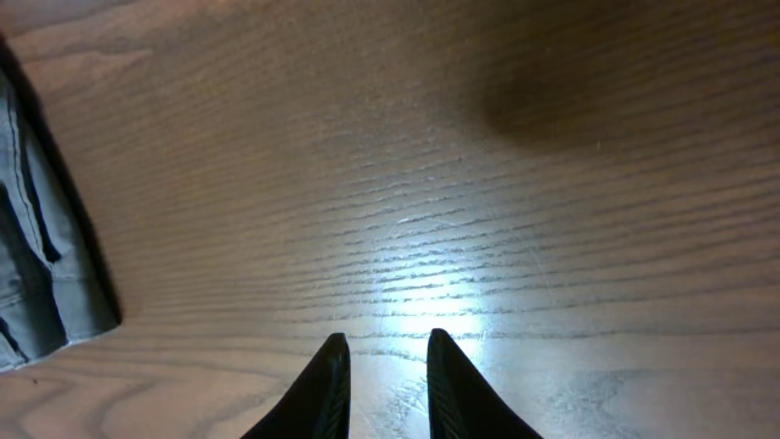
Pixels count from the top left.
### Tell me how far the end effector's fingertips are from the grey cloth near [55, 310]. Tell me briefly.
I estimate 25.9 centimeters.

